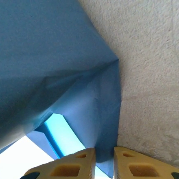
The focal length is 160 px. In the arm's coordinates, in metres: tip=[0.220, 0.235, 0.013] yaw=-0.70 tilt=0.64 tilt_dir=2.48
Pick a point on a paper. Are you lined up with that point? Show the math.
Paper: pixel (97, 106)
Where the gripper would land if lowered vertically: (106, 153)
Gap right in the picture: about -0.004 m
Gap up in the picture: about 0.032 m
Picture right, in the arm's axes = (cos(yaw), sin(yaw)) = (cos(-0.70), sin(-0.70)) = (0.765, -0.644)
Picture up, in the arm's axes = (-sin(yaw), cos(yaw)) = (0.644, 0.765)
Move = gap right * picture right + gap up * picture up = -0.004 * (0.765, -0.644) + 0.032 * (0.644, 0.765) = (0.018, 0.027) m
Target = tip + move = (0.220, 0.235) + (0.018, 0.027) = (0.238, 0.262) m
Length of the move = sqrt(0.018^2 + 0.027^2) = 0.032 m
Lined up (within 0.02 m)? 0.032 >= 0.02, so no
